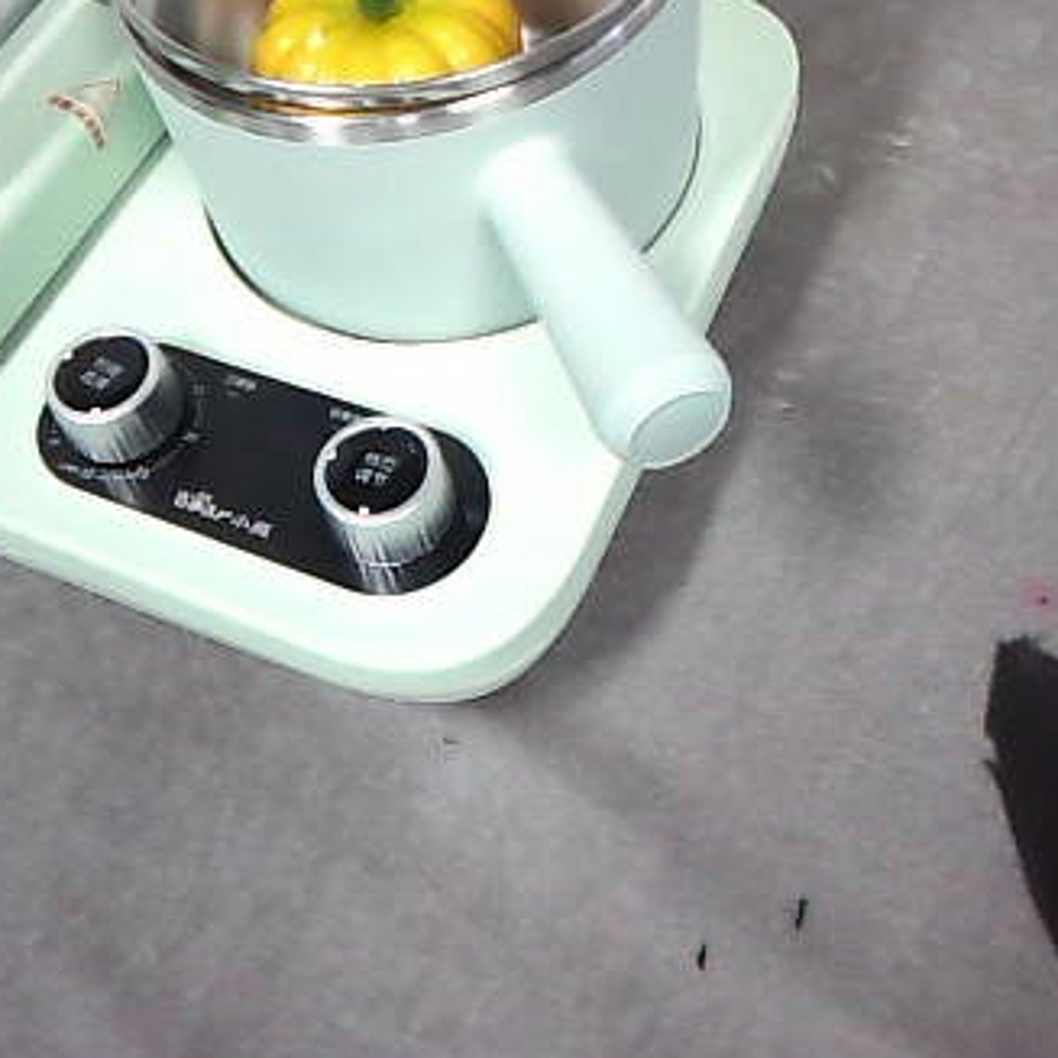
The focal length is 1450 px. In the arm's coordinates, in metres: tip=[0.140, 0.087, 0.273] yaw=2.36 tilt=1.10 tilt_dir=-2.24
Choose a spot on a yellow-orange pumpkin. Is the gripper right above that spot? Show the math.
Yellow-orange pumpkin: pixel (380, 21)
Going straight down, the gripper lands: below the image
Error right in the image ≈ -0.050 m
Error up in the image ≈ 0.280 m
Image right, in the arm's axes = (cos(yaw), sin(yaw)) = (cos(2.36), sin(2.36)) = (-0.710, 0.704)
Image up, in the arm's axes = (-sin(yaw), cos(yaw)) = (-0.704, -0.710)
Move = error right × image right + error up × image up = -0.050 × (-0.710, 0.704) + 0.280 × (-0.704, -0.710) = (-0.162, -0.234) m
Goal = tip + move = (0.140, 0.087) + (-0.162, -0.234) = (-0.022, -0.147) m
Length of the move = √((-0.162)² + (-0.234)²) = 0.285 m
Lined up (within 0.02 m)? 0.285 ≥ 0.02, so no
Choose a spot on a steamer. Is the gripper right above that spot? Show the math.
Steamer: pixel (422, 205)
Going straight down, the gripper lands: below the image
Error right in the image ≈ -0.036 m
Error up in the image ≈ 0.202 m
Image right, in the arm's axes = (cos(yaw), sin(yaw)) = (cos(2.36), sin(2.36)) = (-0.710, 0.704)
Image up, in the arm's axes = (-sin(yaw), cos(yaw)) = (-0.704, -0.710)
Move = error right × image right + error up × image up = -0.036 × (-0.710, 0.704) + 0.202 × (-0.704, -0.710) = (-0.117, -0.169) m
Goal = tip + move = (0.140, 0.087) + (-0.117, -0.169) = (0.023, -0.082) m
Length of the move = √((-0.117)² + (-0.169)²) = 0.206 m
Lined up (within 0.02 m)? 0.206 ≥ 0.02, so no
